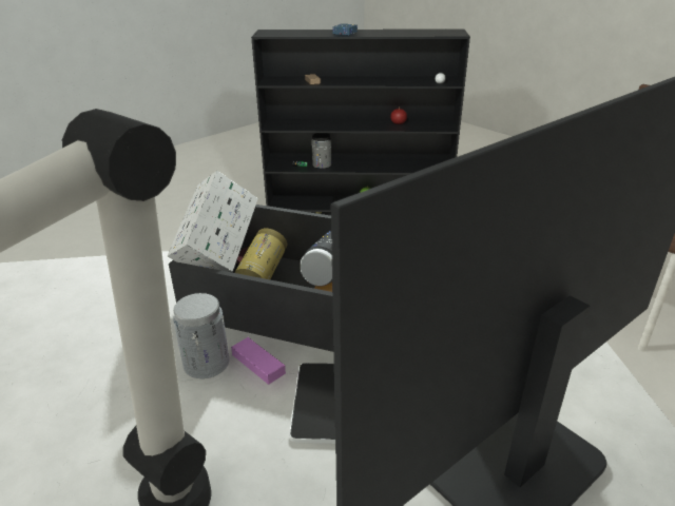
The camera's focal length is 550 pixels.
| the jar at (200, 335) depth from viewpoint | 853 millimetres |
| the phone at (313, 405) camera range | 845 millimetres |
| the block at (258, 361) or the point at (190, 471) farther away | the block at (258, 361) |
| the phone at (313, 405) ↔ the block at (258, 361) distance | 126 millimetres |
